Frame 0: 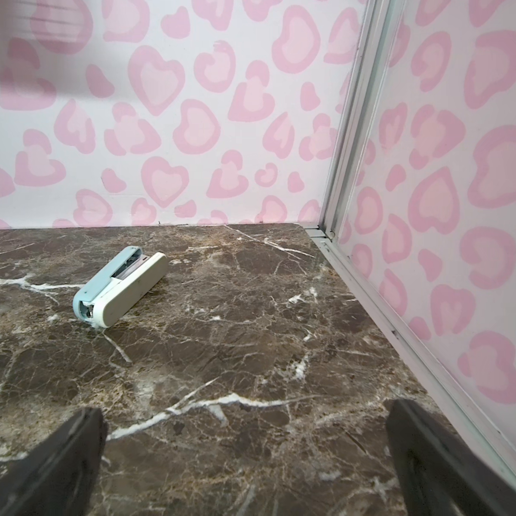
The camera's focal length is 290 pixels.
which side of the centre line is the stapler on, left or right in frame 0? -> Left.
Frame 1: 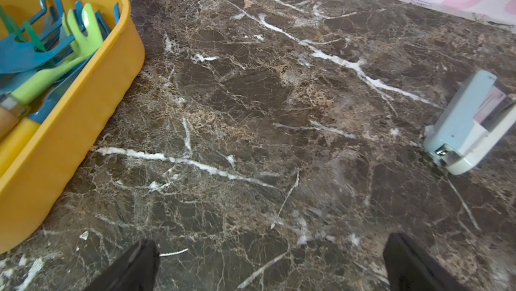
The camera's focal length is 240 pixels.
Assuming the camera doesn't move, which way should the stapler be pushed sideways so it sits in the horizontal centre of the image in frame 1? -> Left.
